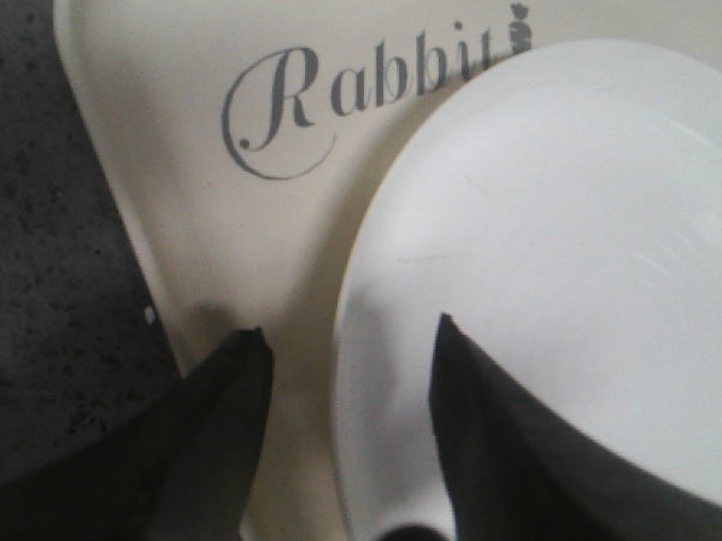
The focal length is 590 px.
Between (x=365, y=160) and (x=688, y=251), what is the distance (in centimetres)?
10.9

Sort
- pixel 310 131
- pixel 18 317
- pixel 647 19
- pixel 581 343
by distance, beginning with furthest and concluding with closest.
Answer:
pixel 647 19, pixel 581 343, pixel 310 131, pixel 18 317

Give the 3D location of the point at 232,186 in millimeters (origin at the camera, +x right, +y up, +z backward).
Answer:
(-31, 20, -141)

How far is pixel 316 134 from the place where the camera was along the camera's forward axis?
0.149 meters

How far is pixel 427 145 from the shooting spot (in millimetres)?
143

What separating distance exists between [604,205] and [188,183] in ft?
0.395

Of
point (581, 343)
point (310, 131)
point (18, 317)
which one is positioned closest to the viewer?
point (18, 317)

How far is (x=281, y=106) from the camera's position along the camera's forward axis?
147 mm

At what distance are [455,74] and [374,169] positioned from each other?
0.127ft

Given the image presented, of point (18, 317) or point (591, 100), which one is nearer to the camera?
point (18, 317)

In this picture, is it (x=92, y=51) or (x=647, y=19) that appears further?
(x=647, y=19)

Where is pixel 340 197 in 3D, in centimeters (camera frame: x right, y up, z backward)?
(-0.5, 1.9, -14.9)

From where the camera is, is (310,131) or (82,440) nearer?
(82,440)

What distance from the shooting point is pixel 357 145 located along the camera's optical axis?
152 mm

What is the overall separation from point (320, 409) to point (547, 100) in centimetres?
10.4

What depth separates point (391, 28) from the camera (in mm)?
159

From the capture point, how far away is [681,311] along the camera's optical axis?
184mm

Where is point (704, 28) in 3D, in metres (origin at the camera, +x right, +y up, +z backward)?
(0.121, 0.085, -0.207)

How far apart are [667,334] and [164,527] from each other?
0.158 m

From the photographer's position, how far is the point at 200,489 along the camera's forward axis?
0.279 ft

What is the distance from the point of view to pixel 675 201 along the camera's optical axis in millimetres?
188

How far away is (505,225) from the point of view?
165mm

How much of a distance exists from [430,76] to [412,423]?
9.3 centimetres
